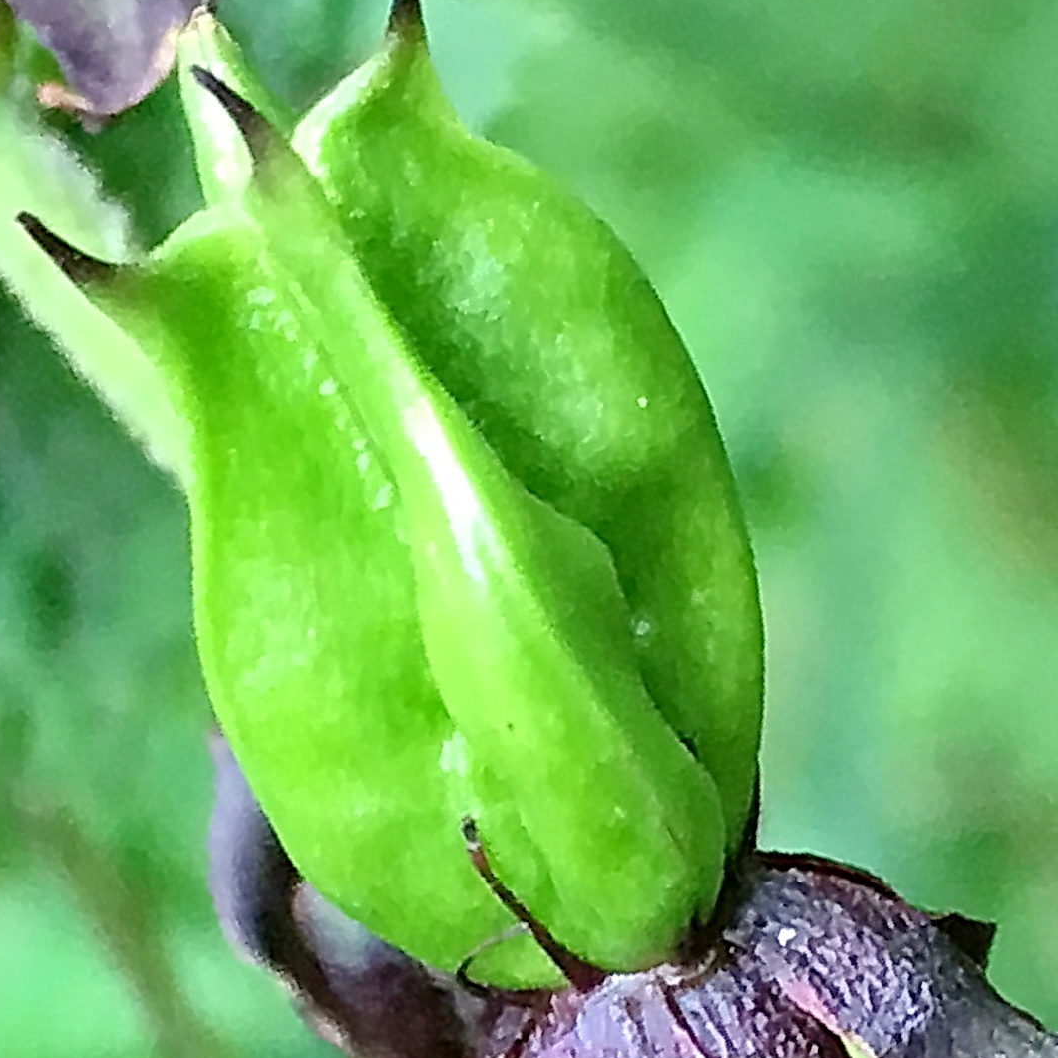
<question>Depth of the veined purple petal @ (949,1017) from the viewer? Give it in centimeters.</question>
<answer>5.3 centimeters or so.</answer>
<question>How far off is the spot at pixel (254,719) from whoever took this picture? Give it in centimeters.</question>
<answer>About 5.1 centimeters.</answer>
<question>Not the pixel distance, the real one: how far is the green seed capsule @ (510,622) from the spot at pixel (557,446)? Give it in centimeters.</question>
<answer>The distance is about 0.4 centimeters.</answer>
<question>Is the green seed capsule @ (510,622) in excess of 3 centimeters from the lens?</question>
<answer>yes</answer>
